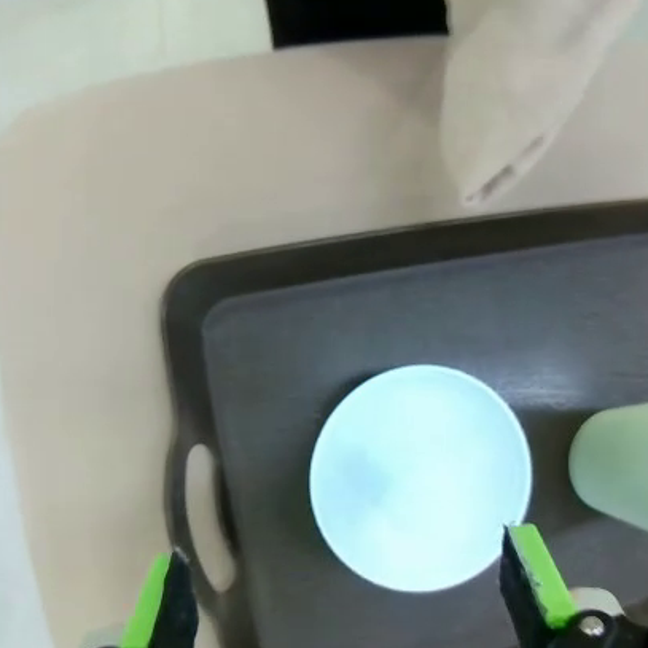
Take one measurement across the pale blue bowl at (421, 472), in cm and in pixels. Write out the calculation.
Actual span ≈ 12.8 cm
Edges: (356, 573), (481, 383)
Span in the image = sqrt((481 - 356)^2 + (573 - 383)^2) = 227 px
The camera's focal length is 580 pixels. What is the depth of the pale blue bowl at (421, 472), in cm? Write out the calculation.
Distance = focal length * actual span / span in the image = 580 * 12.8 / 227 = 32.7 cm
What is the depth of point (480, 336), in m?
0.35
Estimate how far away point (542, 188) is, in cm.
37.2
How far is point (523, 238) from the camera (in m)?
0.36
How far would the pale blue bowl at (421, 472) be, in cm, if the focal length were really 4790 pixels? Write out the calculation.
Distance = focal length * actual span / span in the image = 4790 * 12.8 / 227 = 270.1 cm
